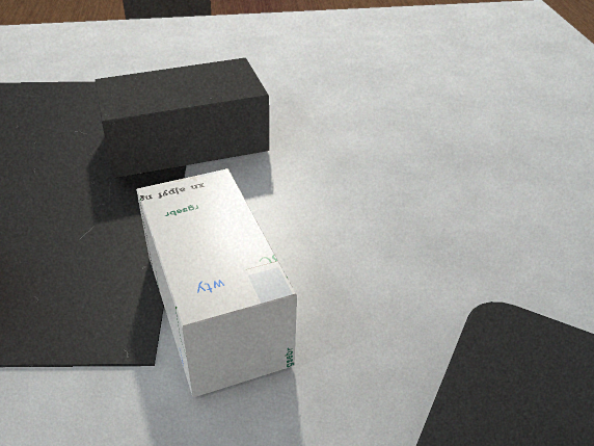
<question>Estimate, in the real 3D scene, the distance from the box at (218, 282) to the point at (450, 436). Answer in a sentence.</question>
<answer>distance from the box at (218, 282) to the point at (450, 436) is roughly 0.160 metres</answer>
<question>What's the camera's distance to the box at (218, 282)? Answer in a sentence.</question>
<answer>Seen from the camera, the box at (218, 282) lies at a depth of 0.353 metres.</answer>
<question>Are the camera and the point at (568, 389) separated by more than 0.2 metres?</question>
<answer>yes</answer>
<question>Looking at this photo, what's the depth of the point at (0, 178)? Answer in a sentence.</question>
<answer>Seen from the camera, the point at (0, 178) lies at a depth of 0.536 metres.</answer>
